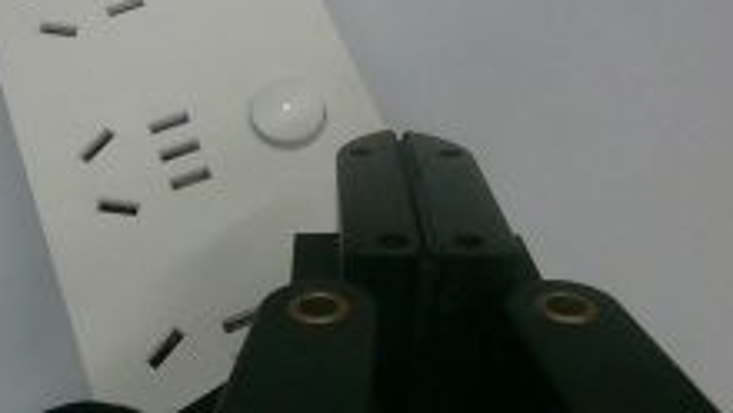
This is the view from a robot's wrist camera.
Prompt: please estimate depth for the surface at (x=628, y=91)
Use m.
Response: 0.187 m

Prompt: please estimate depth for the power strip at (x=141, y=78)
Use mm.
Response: 144 mm

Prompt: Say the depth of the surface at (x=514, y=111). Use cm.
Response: 18.3 cm

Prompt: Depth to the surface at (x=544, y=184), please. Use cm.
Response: 17.5 cm

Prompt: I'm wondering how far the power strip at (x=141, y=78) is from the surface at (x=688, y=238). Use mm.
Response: 128 mm

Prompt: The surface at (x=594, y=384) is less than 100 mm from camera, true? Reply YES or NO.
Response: YES

